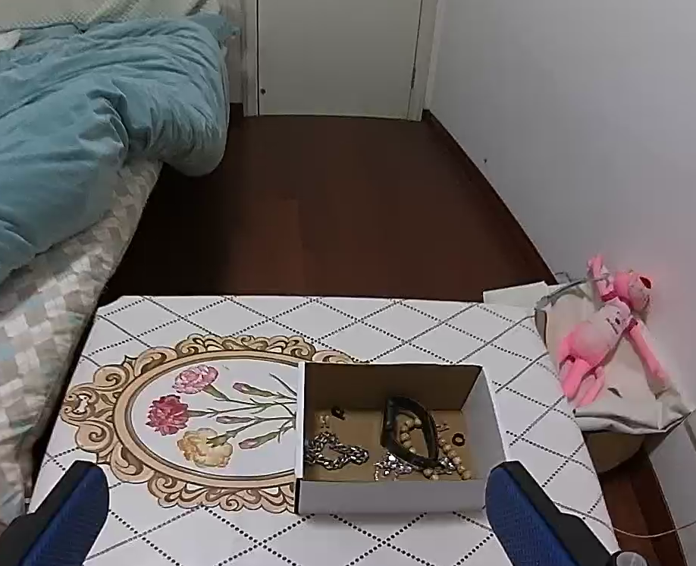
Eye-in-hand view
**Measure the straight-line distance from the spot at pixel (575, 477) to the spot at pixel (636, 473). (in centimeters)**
65 centimeters

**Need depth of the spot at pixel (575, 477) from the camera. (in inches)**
16 inches

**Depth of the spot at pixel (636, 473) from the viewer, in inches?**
33 inches

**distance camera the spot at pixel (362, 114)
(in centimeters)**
231 centimeters

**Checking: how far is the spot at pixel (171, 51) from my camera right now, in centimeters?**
122 centimeters

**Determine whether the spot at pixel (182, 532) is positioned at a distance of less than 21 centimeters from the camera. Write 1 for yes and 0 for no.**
0

